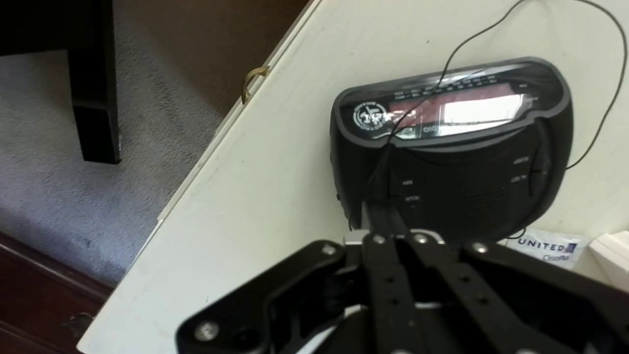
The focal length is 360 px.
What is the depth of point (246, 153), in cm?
23.1
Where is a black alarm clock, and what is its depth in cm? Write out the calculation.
Position in the image: (470, 176)
Edges: (335, 178), (571, 138)
Span in pixels = sqrt((571 - 335)**2 + (178 - 138)**2) = 239 px
Physical span ~ 13.6 cm
Distance = focal length * physical span / span in pixels = 360 * 13.6 / 239 = 20.5 cm
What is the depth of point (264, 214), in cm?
25.1
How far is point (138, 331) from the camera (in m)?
0.285
